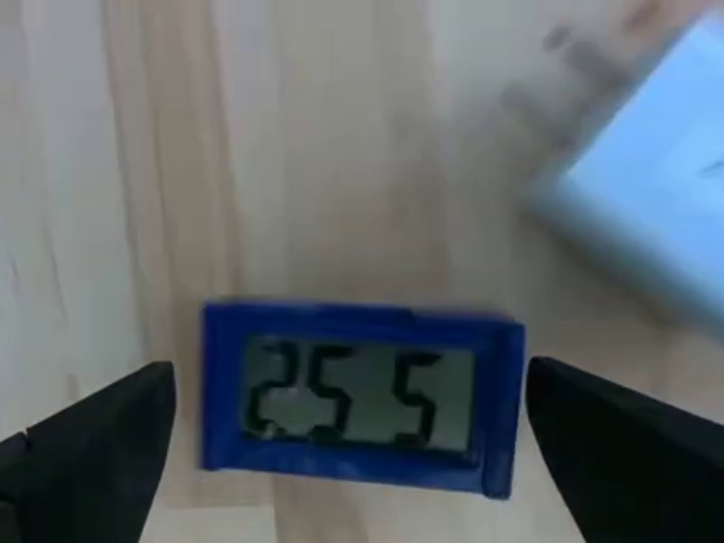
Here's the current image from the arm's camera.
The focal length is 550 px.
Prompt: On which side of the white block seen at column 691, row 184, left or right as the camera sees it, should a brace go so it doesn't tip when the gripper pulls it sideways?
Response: left

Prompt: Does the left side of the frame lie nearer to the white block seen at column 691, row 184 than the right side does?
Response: no

